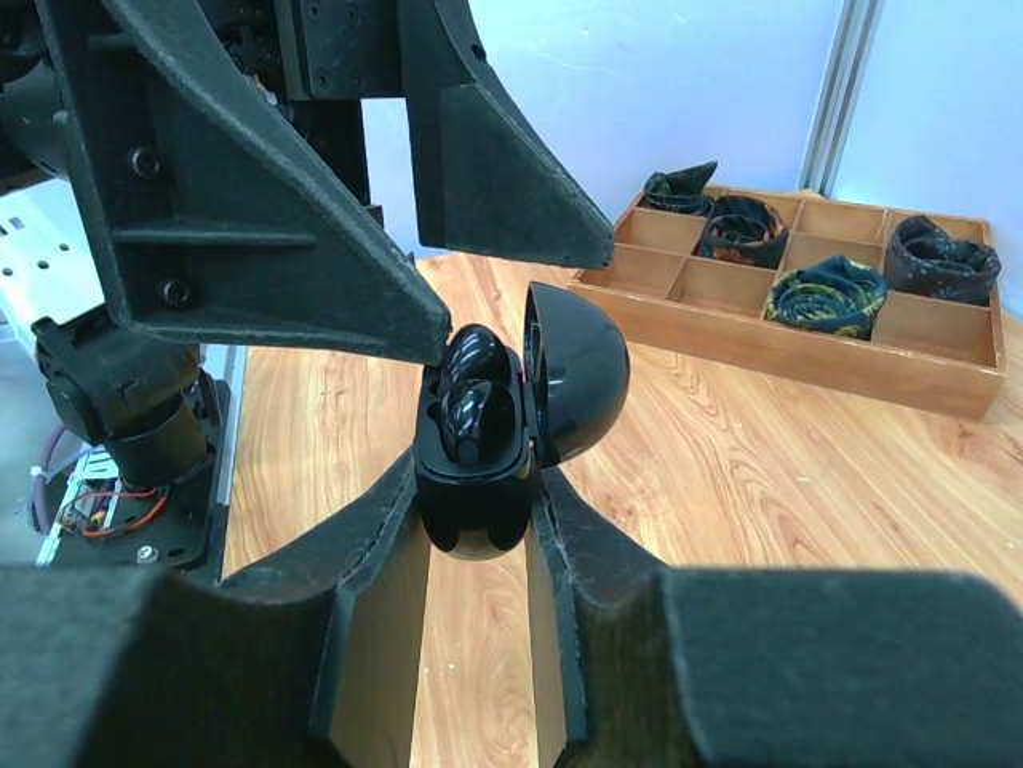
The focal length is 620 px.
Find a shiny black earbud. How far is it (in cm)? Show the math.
Pixel: (477, 408)
Edges: (477, 380), (477, 463)
Span in pixels = 463 - 380 = 83 px
Actual span: about 1.4 cm
Depth = focal length * actual span / span in pixels = 620 * 1.4 / 83 = 10.5 cm
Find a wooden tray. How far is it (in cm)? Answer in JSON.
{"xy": [956, 380], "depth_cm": 46.1}
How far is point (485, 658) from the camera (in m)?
0.361
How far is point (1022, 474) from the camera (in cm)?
43.4
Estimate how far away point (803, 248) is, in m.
0.621
